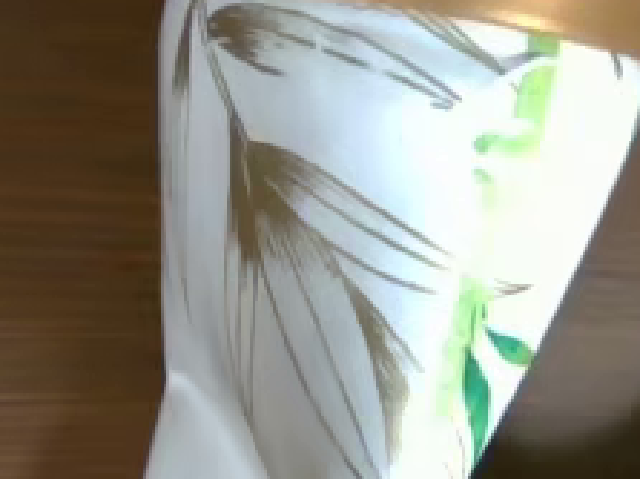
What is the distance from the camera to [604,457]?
14.4 centimetres

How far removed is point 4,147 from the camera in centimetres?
12.4

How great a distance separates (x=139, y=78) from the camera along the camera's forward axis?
12.7 centimetres

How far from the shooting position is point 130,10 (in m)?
0.13

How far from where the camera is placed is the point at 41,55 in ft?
0.41

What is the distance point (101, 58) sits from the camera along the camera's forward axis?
126 mm

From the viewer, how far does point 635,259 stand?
14.2 cm

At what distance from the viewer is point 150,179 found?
0.13 metres
